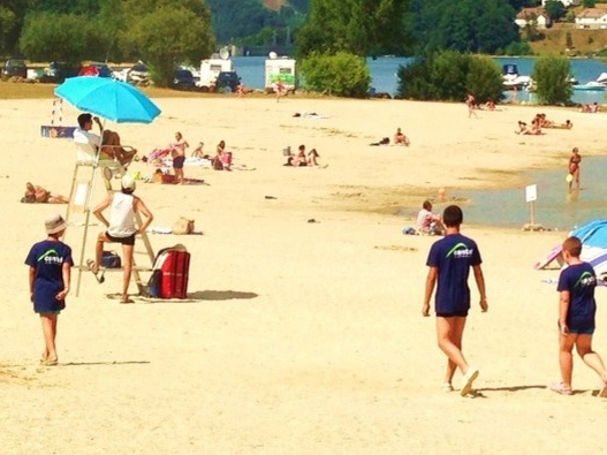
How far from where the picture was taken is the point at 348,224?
29.5 m

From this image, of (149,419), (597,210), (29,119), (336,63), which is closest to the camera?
(149,419)

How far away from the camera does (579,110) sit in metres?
73.8

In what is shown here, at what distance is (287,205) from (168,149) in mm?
6189

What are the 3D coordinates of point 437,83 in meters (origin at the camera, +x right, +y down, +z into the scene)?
(5.08, -5.51, 78.44)

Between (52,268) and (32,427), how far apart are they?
9.13 ft

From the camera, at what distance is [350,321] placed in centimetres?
1694

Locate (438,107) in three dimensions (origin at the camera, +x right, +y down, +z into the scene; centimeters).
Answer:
(451, -403, 6899)

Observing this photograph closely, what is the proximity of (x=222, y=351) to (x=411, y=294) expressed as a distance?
4.68 metres

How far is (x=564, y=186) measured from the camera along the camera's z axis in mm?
39743

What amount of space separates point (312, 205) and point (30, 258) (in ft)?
64.4

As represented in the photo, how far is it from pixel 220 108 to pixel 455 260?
48978 millimetres

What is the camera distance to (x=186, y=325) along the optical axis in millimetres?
16416

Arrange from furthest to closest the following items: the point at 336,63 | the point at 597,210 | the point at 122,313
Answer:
the point at 336,63 → the point at 597,210 → the point at 122,313

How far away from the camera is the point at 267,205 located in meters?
32.5

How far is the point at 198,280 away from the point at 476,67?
5839 cm

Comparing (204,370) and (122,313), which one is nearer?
(204,370)

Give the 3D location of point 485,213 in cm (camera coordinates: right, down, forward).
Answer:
(295, -23, 3329)

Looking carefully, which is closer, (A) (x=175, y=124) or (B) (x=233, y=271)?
(B) (x=233, y=271)

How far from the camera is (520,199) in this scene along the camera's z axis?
3632cm

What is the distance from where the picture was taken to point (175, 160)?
34.7 meters

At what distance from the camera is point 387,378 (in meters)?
13.7
